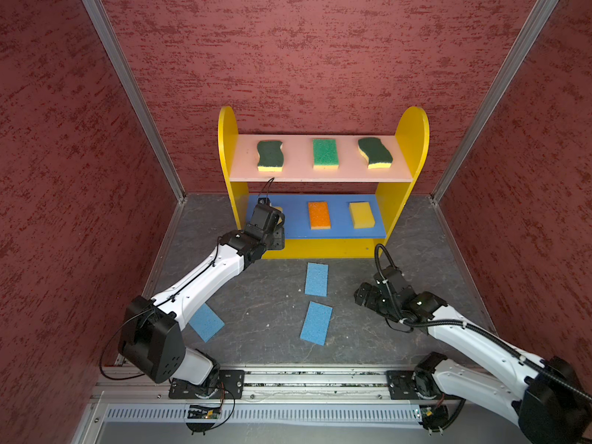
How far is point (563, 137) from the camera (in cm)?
67.8
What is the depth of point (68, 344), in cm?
66.9
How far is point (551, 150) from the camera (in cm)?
70.9
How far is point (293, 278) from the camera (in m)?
0.977
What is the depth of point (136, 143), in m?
0.944
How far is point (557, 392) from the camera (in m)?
0.403
